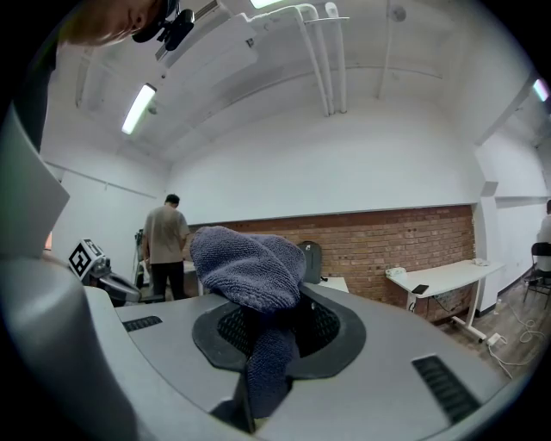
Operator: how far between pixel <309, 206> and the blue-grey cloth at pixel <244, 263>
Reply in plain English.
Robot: I'd say 1.27 m.
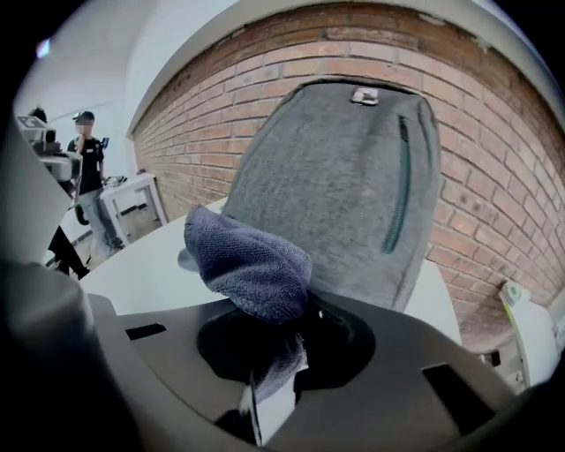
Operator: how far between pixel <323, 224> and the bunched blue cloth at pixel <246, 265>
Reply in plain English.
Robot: I'd say 0.07 m.
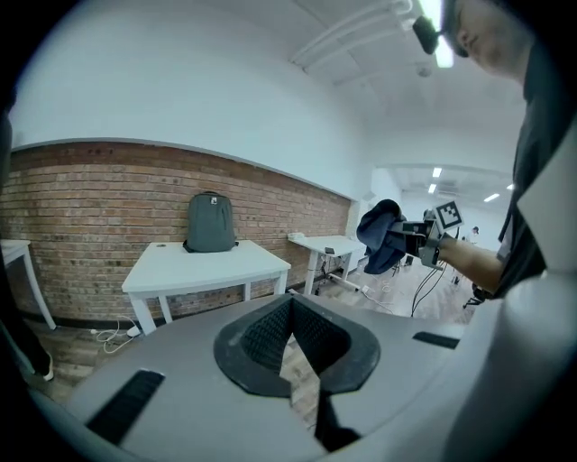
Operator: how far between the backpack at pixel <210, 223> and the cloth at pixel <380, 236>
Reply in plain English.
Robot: I'd say 0.85 m.
